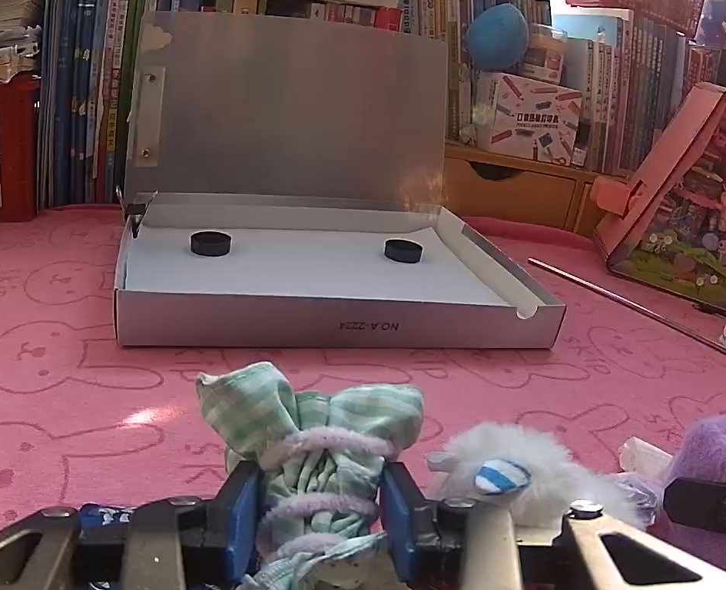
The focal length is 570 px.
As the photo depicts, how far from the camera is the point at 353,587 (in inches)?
4.37

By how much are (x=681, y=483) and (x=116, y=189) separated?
530 millimetres

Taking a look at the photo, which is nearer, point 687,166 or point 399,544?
point 399,544

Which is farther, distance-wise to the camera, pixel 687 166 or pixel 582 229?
pixel 582 229

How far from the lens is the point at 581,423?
1.042 ft

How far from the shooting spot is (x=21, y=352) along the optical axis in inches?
11.22

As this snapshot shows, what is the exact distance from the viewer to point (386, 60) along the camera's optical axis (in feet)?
1.83

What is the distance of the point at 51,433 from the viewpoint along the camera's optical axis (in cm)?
23.2

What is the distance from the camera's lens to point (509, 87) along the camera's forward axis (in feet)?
2.02

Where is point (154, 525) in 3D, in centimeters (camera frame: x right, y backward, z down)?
(-3.4, -8.6, 3.8)

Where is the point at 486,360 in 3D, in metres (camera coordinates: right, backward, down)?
(0.081, -0.369, 0.042)

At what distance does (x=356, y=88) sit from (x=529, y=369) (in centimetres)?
33.6

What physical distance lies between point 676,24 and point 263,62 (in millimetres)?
588

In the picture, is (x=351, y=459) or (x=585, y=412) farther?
(x=585, y=412)

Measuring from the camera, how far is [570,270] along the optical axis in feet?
1.92

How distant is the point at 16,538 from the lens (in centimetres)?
7.5

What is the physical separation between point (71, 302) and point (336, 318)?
0.583ft

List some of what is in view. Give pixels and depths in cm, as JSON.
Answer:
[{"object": "open silver box", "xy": [337, 323], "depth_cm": 33.9}]
